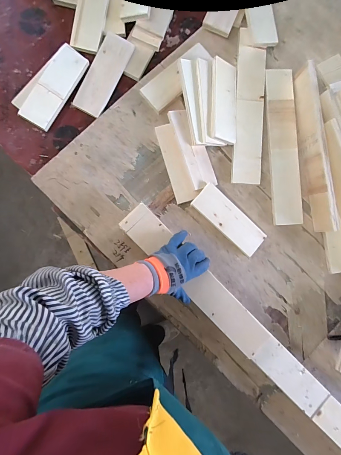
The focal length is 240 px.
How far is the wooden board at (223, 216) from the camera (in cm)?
59.2
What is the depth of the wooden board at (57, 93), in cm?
56.9
